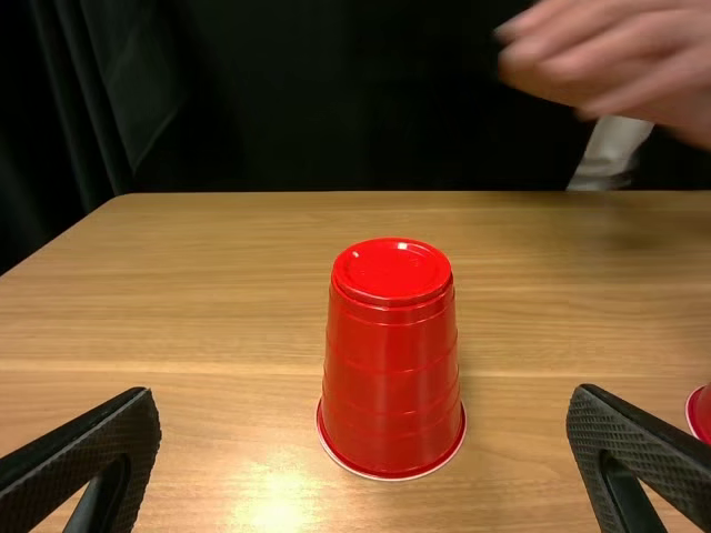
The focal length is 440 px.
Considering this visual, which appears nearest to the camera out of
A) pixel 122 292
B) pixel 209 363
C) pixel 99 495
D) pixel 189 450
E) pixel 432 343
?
pixel 99 495

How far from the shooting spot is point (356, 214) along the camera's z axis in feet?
1.805

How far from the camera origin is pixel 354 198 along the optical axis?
598mm

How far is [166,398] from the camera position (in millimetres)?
298

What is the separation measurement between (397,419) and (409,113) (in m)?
0.495

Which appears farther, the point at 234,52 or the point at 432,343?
the point at 234,52

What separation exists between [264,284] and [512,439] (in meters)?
0.255

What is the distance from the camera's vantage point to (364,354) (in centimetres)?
21.5

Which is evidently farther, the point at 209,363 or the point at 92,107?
the point at 92,107

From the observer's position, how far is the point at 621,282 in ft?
1.321

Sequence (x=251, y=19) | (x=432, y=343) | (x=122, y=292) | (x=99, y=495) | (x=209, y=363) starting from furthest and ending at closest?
(x=251, y=19)
(x=122, y=292)
(x=209, y=363)
(x=432, y=343)
(x=99, y=495)

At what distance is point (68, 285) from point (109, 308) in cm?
7.1

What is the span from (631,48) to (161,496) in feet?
1.217

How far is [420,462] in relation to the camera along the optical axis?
0.792ft

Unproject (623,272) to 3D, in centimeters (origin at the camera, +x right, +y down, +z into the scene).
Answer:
(25.6, 0.8, 41.8)

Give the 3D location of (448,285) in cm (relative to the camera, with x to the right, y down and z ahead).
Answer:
(4.4, 1.1, 21.7)

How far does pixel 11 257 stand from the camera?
0.685 m

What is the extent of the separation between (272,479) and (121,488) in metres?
0.196

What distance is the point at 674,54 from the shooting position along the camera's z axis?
253mm

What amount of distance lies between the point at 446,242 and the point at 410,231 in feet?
0.154

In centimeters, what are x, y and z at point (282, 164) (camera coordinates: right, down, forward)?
(-11.8, -15.3, 66.9)

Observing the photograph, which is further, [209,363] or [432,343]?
[209,363]

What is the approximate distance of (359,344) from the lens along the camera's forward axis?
0.701 feet
